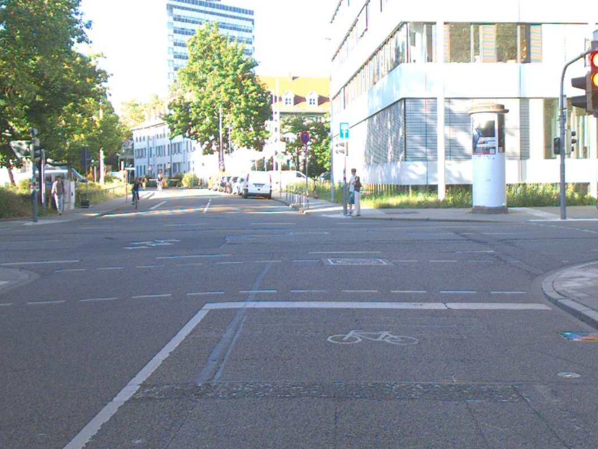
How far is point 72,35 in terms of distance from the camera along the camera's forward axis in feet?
124

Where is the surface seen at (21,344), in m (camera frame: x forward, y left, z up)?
(9.42, 2.74, -1.12)

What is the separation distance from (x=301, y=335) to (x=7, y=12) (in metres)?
34.6

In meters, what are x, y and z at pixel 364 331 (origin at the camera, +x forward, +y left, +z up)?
(9.29, -0.66, -1.03)

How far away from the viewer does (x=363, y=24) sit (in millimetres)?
64753

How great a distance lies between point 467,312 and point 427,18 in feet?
123

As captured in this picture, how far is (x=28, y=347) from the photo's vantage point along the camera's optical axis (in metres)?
9.24

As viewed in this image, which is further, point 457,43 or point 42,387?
point 457,43

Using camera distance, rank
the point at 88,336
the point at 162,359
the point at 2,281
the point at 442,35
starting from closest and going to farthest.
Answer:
the point at 162,359 < the point at 88,336 < the point at 2,281 < the point at 442,35

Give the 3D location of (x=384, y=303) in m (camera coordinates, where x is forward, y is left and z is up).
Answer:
(11.38, -1.07, -0.93)

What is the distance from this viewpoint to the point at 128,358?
324 inches

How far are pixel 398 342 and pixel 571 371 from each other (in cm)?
176

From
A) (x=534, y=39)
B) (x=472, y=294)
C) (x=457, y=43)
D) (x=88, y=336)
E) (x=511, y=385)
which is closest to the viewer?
(x=511, y=385)

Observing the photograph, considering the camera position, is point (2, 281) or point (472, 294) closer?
point (472, 294)

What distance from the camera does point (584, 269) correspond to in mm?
14855

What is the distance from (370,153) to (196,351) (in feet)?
177

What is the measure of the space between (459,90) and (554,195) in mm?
8686

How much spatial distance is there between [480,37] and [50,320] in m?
44.0

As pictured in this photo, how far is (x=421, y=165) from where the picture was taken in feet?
153

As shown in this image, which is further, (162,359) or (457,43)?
(457,43)

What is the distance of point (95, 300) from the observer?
41.2 feet

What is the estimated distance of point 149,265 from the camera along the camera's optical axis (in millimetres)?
16988

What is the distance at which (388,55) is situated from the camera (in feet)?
172
